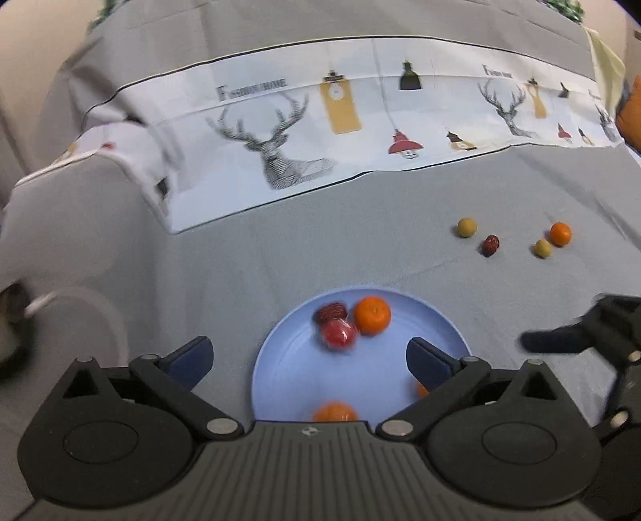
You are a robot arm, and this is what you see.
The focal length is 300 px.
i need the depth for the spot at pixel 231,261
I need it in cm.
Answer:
37.6 cm.
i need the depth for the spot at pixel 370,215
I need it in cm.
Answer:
41.2 cm.
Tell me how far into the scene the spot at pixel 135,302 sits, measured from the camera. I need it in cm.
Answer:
25.1 cm.
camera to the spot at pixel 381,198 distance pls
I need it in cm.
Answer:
43.5 cm.
